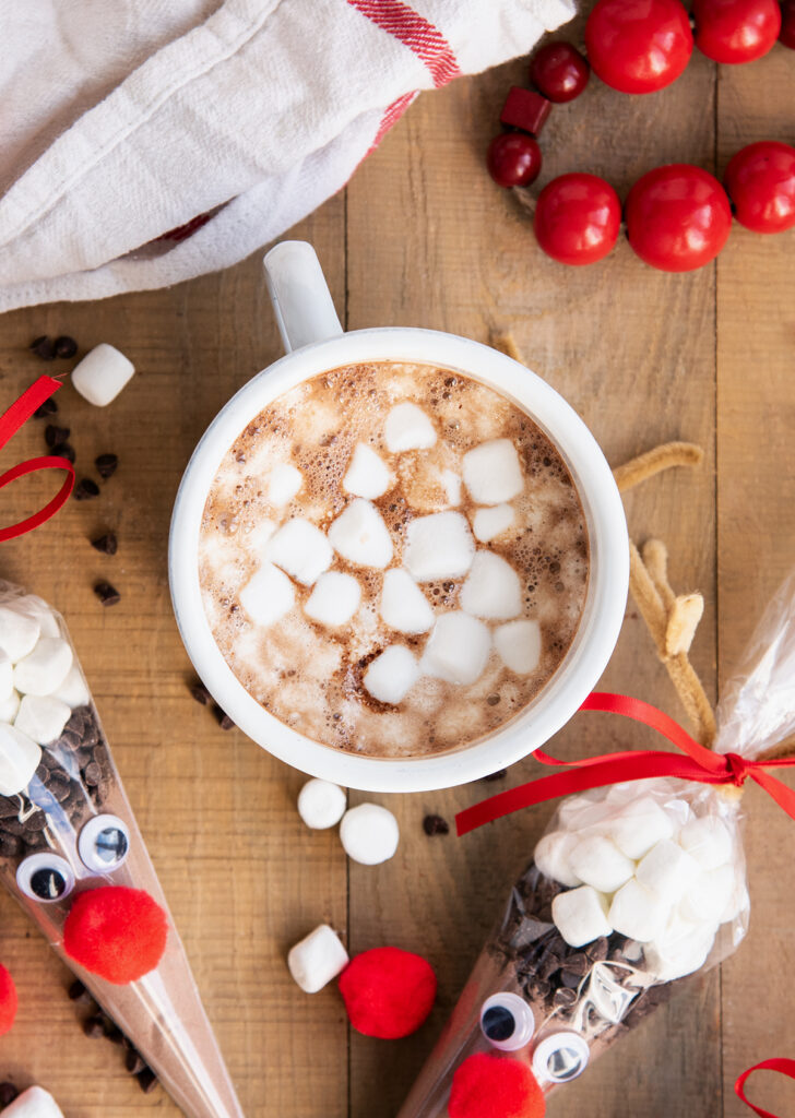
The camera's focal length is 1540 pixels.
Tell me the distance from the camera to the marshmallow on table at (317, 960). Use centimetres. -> Roughly 36 cm.
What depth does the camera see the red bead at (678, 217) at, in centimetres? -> Roughly 35 cm.
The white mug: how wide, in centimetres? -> Roughly 9 cm.
